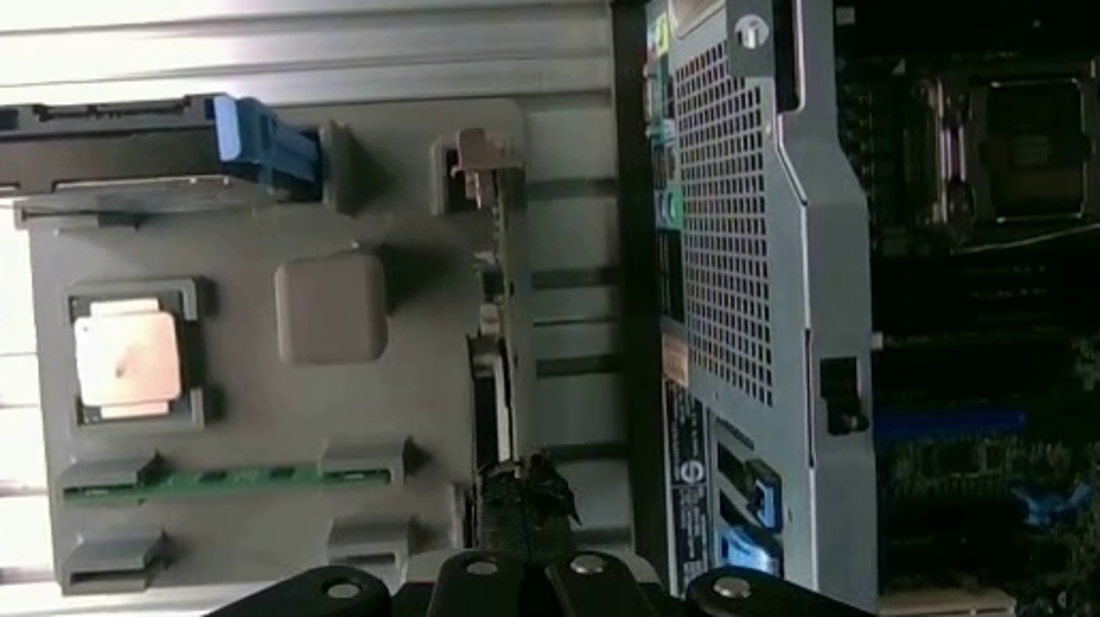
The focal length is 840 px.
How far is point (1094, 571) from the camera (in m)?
0.37
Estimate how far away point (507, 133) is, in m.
0.37
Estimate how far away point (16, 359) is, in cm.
37.3
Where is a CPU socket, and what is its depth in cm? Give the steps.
Location: (1022, 141)
Opposite edges: (1017, 62), (1023, 241)
Size in the image = √((1023 - 1017)² + (241 - 62)²) = 179 px
True size ≈ 7.7 cm
Depth = focal length × true size / size in the image = 840 × 7.7 / 179 = 36.1 cm
